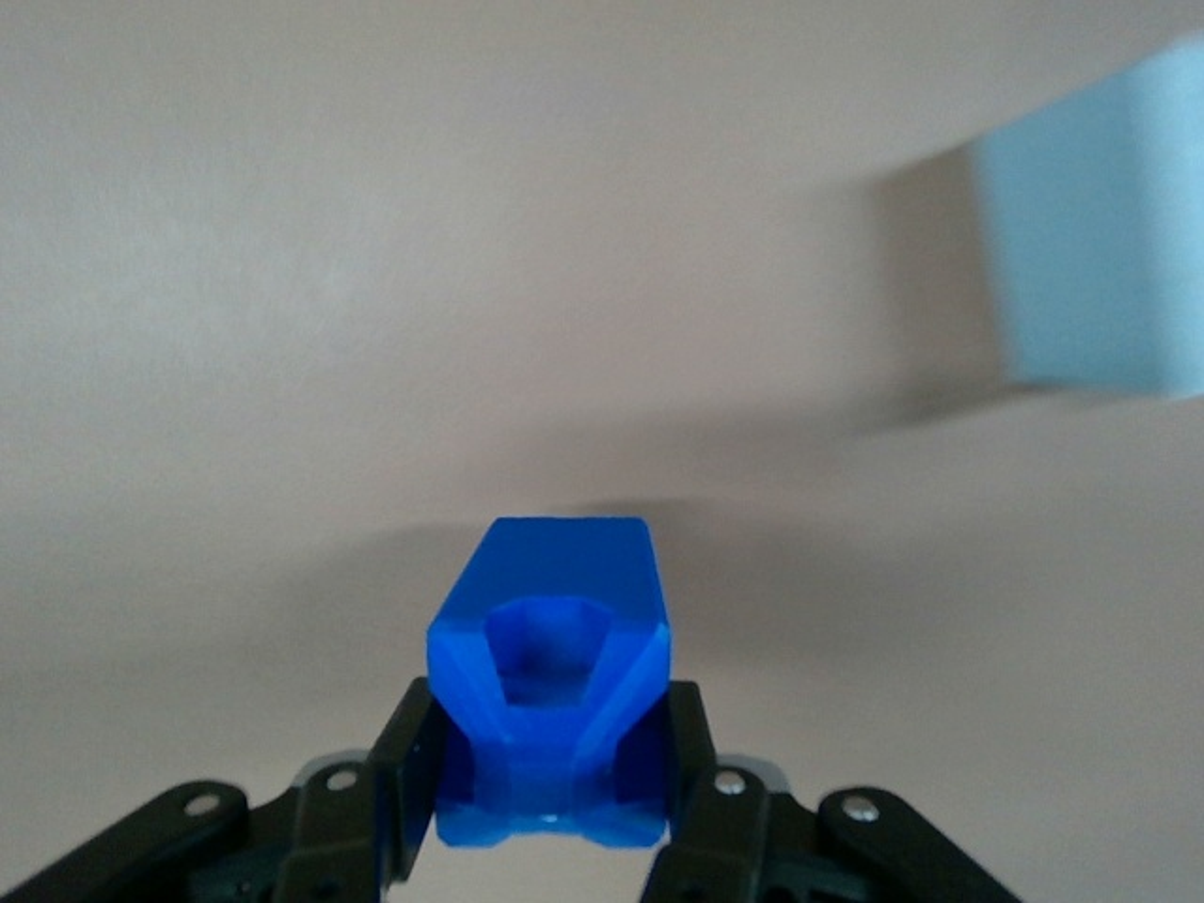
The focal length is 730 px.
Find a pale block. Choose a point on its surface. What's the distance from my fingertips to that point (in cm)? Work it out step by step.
Where the fingertips would meet: pixel (564, 701), depth ≈ 15.5 cm
Pale block: pixel (1101, 247), depth ≈ 21.5 cm
Ahead = object depth - fingertip depth = 21.5 - 15.5 = 6.0 cm
Right of the fingertips ≈ 15.7 cm
Down from the fingertips ≈ -11.5 cm
Total distance = √(ahead² + right² + down²) = √(6.0² + 15.7² + (-11.5)²) = 20.4 cm
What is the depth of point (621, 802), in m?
0.128
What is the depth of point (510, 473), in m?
0.266
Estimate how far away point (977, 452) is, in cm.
27.8
